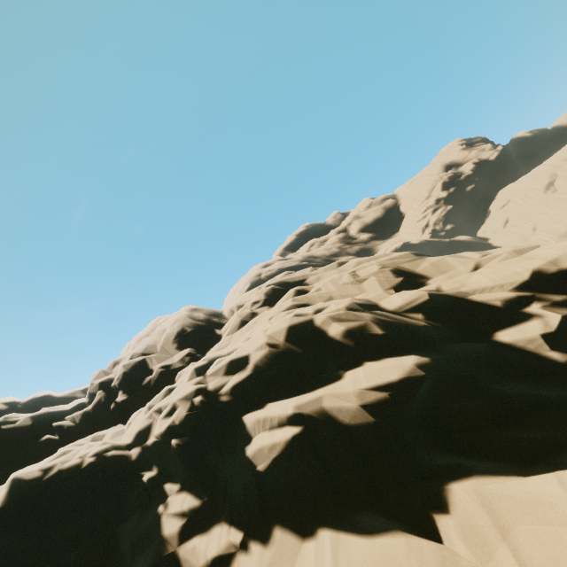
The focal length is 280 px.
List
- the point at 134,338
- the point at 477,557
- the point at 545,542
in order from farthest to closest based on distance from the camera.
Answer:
the point at 134,338
the point at 477,557
the point at 545,542

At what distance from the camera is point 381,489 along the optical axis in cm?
650

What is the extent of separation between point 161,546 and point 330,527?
5190 millimetres

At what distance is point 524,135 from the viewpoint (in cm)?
7575

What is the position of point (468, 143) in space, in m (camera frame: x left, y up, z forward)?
(-49.36, 37.28, 75.75)

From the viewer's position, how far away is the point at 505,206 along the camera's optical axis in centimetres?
5334

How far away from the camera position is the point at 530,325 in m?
8.20

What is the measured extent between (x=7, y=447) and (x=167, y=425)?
11.7 m

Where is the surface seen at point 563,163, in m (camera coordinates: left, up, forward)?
(-46.59, 20.01, 47.25)

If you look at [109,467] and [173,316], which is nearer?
[109,467]

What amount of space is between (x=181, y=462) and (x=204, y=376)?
9.65ft

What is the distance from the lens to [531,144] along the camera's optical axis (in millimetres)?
73000

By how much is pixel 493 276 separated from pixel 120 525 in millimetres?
15764

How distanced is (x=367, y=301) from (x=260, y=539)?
853cm

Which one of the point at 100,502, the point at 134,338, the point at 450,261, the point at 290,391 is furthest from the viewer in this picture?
the point at 134,338

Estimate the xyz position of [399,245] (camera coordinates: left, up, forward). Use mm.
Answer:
(-24265, 7902, 59500)

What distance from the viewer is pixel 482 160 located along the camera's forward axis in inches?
2596

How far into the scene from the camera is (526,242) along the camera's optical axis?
47219 millimetres

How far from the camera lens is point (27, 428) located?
53.5 feet

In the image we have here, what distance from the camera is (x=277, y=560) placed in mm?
6480

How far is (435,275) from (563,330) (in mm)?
5102

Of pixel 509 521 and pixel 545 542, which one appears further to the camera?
pixel 509 521

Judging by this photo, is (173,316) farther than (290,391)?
Yes
